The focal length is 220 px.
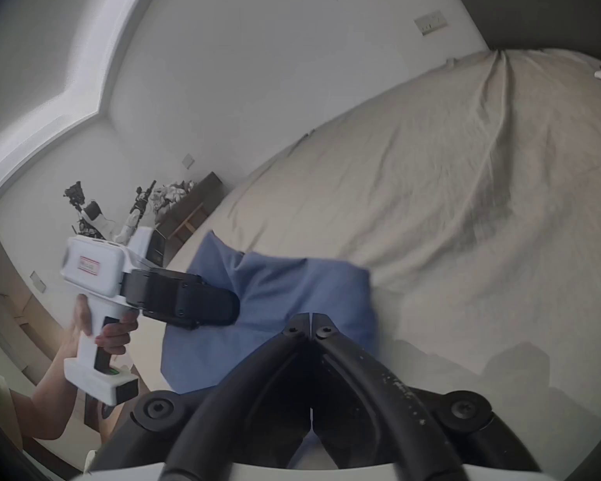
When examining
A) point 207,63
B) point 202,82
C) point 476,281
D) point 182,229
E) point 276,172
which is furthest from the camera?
point 182,229

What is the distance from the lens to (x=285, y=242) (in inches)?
16.06

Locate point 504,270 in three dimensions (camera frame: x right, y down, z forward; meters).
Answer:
(0.158, 0.028, 0.122)

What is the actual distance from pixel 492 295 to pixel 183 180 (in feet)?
8.120

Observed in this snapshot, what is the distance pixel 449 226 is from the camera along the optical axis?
7.49 inches

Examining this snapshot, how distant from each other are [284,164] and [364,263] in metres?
0.905

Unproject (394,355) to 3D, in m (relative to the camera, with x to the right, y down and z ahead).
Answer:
(0.070, 0.089, 0.145)

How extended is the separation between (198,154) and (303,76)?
1.186 m

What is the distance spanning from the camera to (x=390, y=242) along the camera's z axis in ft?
0.773

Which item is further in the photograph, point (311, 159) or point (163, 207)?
point (163, 207)

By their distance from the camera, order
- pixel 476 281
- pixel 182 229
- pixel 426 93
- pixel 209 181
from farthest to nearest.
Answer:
pixel 209 181 > pixel 182 229 > pixel 426 93 > pixel 476 281

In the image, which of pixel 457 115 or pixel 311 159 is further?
pixel 311 159

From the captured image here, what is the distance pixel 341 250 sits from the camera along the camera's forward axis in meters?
0.286

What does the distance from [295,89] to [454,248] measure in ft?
4.549

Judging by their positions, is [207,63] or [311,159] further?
[207,63]

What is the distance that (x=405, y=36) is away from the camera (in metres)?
0.735

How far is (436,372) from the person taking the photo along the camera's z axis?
4.53 inches

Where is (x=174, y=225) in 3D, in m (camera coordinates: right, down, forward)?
(-1.012, -0.103, 1.595)

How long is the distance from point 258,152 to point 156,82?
1.212 meters

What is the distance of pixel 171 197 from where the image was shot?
67.31 inches

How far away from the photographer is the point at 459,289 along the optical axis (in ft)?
0.474

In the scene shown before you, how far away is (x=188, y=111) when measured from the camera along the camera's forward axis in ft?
4.855

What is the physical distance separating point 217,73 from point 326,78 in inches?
31.32
